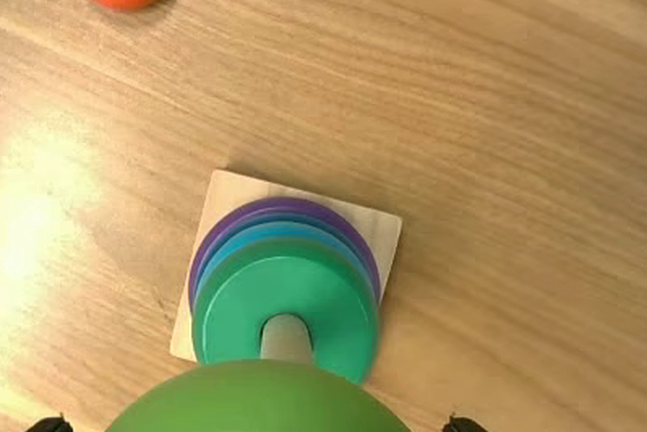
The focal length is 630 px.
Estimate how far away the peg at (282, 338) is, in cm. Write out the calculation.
Actual span ≈ 1.3 cm
Edges: (261, 338), (308, 338)
Span in pixels = 308 − 261 = 47 px
Depth = focal length × actual span ÷ span in pixels = 630 × 1.3 ÷ 47 = 17.4 cm
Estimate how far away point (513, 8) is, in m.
0.273
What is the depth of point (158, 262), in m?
0.291
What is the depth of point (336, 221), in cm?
24.6
